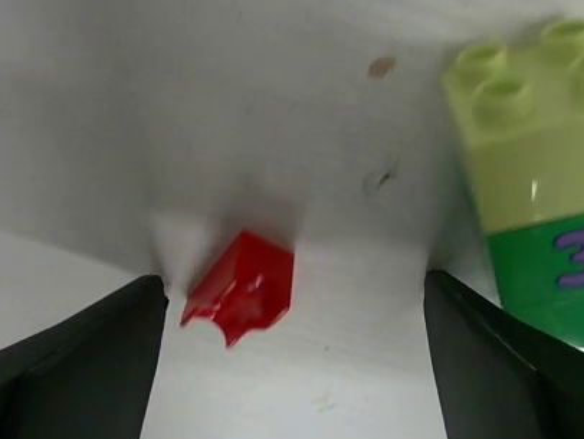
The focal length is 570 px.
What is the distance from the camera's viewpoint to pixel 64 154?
13.3 centimetres

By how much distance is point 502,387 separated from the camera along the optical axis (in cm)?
8.6

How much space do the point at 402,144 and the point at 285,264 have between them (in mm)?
42

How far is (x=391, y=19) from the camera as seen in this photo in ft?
0.360

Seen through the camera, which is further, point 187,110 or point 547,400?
point 187,110

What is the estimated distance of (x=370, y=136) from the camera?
0.411 feet

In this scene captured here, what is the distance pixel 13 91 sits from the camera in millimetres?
124

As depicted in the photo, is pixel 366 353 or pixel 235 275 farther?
pixel 366 353

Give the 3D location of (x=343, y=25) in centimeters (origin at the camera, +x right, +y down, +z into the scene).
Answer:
(1.0, -3.8, 11.1)

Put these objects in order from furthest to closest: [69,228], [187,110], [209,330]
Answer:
[209,330] → [69,228] → [187,110]

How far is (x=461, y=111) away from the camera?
9.6 centimetres

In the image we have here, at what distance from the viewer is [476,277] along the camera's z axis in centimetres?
14.8

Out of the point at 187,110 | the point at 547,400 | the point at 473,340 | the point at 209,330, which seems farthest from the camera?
the point at 209,330

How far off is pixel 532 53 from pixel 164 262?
0.101 metres

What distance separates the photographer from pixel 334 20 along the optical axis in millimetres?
110

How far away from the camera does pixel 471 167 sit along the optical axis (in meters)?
0.094

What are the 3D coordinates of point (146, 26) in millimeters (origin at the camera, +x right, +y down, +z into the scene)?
(-29, -38, 114)

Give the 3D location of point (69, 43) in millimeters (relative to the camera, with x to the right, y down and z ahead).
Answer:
(-45, -36, 117)

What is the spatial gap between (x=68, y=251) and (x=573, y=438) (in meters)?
0.127

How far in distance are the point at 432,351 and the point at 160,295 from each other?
6.8 centimetres

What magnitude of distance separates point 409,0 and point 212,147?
0.053 m

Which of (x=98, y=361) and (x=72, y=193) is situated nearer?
(x=98, y=361)
